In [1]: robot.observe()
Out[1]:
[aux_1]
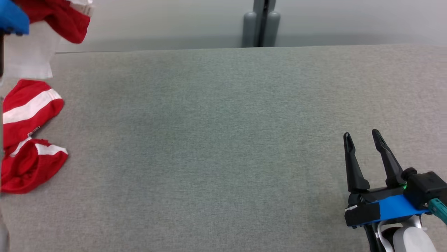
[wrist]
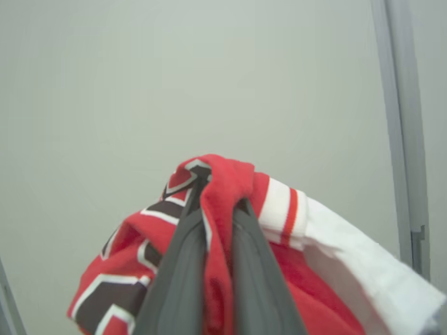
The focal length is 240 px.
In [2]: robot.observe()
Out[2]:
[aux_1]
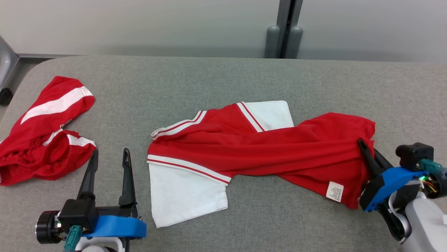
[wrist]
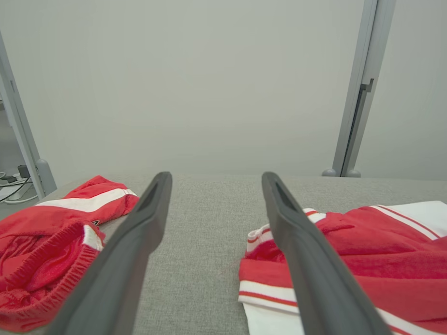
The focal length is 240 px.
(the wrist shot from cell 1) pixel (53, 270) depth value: 58 cm.
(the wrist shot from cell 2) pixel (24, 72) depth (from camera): 68 cm.
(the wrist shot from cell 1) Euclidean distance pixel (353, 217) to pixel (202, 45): 49 cm.
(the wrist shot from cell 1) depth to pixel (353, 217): 51 cm.
